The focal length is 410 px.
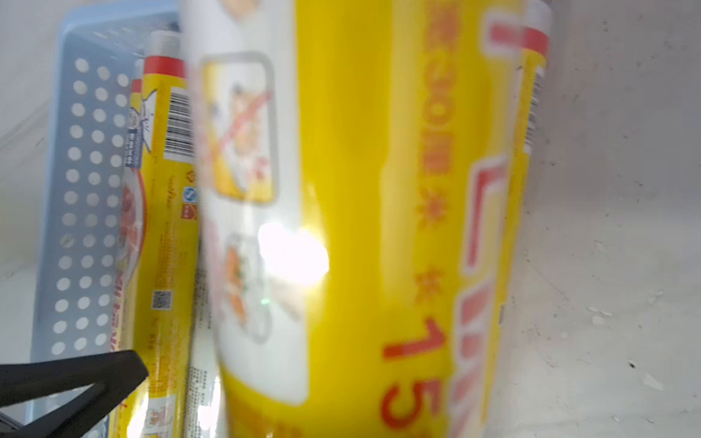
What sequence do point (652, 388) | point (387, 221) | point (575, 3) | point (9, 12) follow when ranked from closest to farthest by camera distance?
point (387, 221), point (652, 388), point (575, 3), point (9, 12)

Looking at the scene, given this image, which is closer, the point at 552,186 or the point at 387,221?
the point at 387,221

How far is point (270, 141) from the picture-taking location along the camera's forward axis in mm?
50

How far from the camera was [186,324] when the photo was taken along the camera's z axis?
262mm

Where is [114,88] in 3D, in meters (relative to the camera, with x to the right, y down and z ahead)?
(-0.188, -0.096, 0.325)

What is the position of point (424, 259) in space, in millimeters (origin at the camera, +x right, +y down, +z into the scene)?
(9, 5, 52)

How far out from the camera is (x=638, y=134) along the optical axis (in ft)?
0.693

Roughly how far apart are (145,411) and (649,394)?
286 mm

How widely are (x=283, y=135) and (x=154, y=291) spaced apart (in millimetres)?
238

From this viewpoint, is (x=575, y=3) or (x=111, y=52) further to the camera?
(x=111, y=52)

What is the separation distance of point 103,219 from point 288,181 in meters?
0.336

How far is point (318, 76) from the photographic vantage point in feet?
0.157

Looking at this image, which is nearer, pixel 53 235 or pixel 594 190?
pixel 594 190

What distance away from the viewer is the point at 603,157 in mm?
217

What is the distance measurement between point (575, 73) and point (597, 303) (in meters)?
0.116

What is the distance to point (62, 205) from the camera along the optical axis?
0.987ft

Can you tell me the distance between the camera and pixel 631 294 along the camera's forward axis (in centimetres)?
20.9

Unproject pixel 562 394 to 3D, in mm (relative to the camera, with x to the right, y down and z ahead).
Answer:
(115, 89, 220)

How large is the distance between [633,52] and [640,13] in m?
0.019

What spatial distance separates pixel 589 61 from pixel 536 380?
0.164 metres

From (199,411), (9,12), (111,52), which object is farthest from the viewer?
(9,12)

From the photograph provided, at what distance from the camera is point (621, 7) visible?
8.54 inches

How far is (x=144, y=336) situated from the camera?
25.0 centimetres
